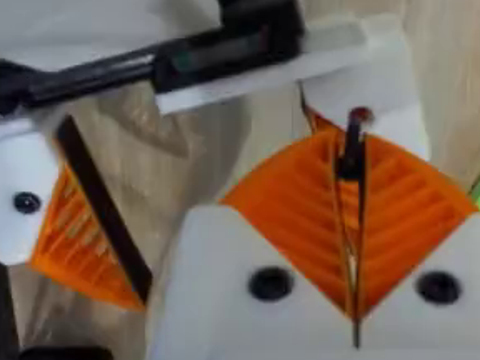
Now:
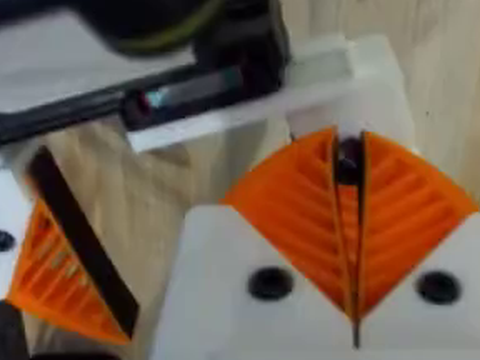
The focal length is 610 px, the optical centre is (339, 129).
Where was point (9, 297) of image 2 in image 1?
[31, 260]
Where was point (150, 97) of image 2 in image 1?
[178, 60]
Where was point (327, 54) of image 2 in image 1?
[339, 27]
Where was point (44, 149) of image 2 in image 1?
[69, 117]
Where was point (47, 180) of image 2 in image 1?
[72, 145]
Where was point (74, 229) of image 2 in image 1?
[94, 195]
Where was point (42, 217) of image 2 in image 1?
[67, 180]
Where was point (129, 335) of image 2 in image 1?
[143, 302]
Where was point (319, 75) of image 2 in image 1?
[334, 44]
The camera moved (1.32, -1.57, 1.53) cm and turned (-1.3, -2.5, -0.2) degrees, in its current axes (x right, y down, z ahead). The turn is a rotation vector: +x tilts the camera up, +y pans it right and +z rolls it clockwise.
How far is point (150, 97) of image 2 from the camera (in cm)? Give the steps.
In image 1: (178, 60)
Lens distortion: small
With the camera's turn undone = (178, 60) rotated by (1.3, 2.5, 0.2) degrees = (206, 46)
Shift in x = 206 - 150 = 56 px
Pixels from centre = 206 - 339 = -133 px
Depth = (focal length · move right - pixels from centre · move ahead) / shift = (610 · 1.32 - (-133) · 1.53) / 56 = (805.2 - (-203.49)) / 56 = 1008.69 / 56 = 18.0 cm
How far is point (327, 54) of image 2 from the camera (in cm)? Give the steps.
In image 1: (339, 27)
Lens distortion: small
With the camera's turn undone = (339, 27) rotated by (1.3, 2.5, 0.2) degrees = (366, 13)
Shift in y = 13 - 54 = -41 px
Pixels from centre = 13 - 129 = -116 px
Depth = (focal length · move down - pixels from centre · move ahead) / shift = (610 · (-1.57) - (-116) · 1.53) / (-41) = (-957.7 - (-177.48)) / (-41) = -780.22 / (-41) = 19.0 cm
